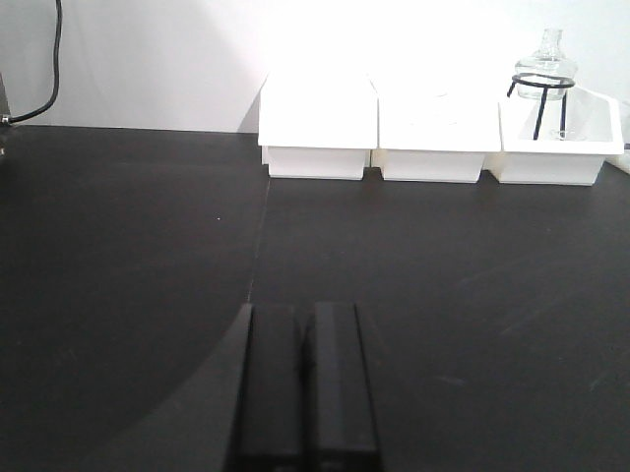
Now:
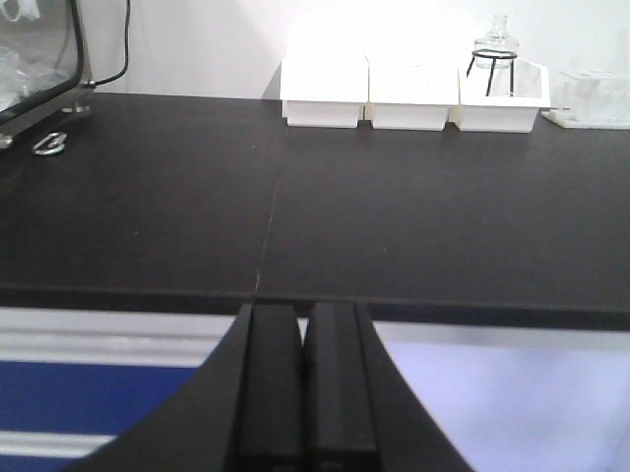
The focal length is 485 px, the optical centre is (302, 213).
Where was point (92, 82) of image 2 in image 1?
[5, 118]
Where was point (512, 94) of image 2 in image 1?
[565, 134]
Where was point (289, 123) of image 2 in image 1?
[272, 173]
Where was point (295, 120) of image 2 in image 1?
[280, 170]
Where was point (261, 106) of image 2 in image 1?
[236, 145]
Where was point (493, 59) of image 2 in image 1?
[543, 88]
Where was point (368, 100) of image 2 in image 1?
[378, 146]
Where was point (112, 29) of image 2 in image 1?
[39, 45]
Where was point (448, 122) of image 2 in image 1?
[483, 170]
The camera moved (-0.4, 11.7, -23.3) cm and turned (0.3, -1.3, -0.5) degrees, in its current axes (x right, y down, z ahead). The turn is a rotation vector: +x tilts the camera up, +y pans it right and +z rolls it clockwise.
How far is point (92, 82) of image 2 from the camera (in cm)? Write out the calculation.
In image 1: (5, 118)
Lens distortion: small
Without the rotation = (5, 118) rotated by (-0.3, 1.3, 0.5) degrees = (21, 119)
Shift in x = 21 - 92 = -71 px
Pixels from centre = 21 - 302 = -281 px
Depth = (focal length * move right - pixels from centre * move ahead) / shift = (485 * (-0.4) - (-281) * (-23.3)) / (-71) = (-194 - 6547.3) / (-71) = -6741.3 / (-71) = 94.9 cm
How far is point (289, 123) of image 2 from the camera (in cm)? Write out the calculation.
In image 1: (272, 173)
Lens distortion: small
Without the rotation = (272, 173) rotated by (-0.3, 1.3, 0.5) degrees = (283, 175)
Shift in y = 175 - 123 = 52 px
Pixels from centre = 175 - 213 = -38 px
Depth = (focal length * move down - pixels from centre * move ahead) / shift = (485 * 11.7 - (-38) * (-23.3)) / 52 = (5674.5 - 885.4) / 52 = 4789.1 / 52 = 92.1 cm
